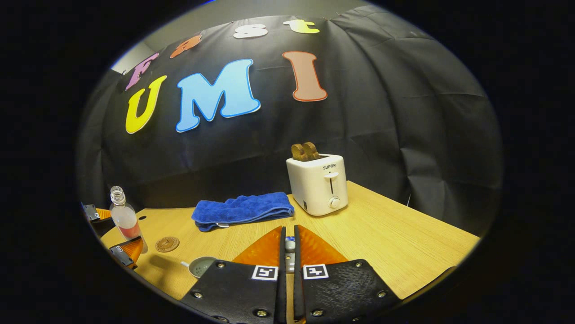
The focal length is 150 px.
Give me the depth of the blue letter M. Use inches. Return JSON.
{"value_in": 17.9}
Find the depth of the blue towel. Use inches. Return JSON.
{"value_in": 16.8}
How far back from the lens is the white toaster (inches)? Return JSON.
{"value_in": 13.1}
